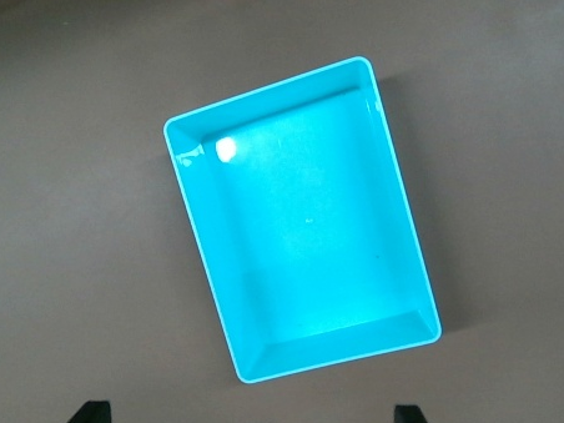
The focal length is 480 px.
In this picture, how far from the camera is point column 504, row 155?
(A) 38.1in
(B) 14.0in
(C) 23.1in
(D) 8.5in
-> (C)
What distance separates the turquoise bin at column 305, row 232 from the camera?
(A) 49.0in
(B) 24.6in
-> (B)
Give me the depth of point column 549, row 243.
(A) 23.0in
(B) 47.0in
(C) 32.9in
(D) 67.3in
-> (A)
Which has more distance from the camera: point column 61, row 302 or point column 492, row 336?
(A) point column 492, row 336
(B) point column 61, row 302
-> (B)
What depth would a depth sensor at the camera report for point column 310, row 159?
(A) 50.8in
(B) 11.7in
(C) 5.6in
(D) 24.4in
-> (D)
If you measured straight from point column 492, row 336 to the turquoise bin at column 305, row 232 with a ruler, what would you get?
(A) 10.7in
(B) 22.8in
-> (A)
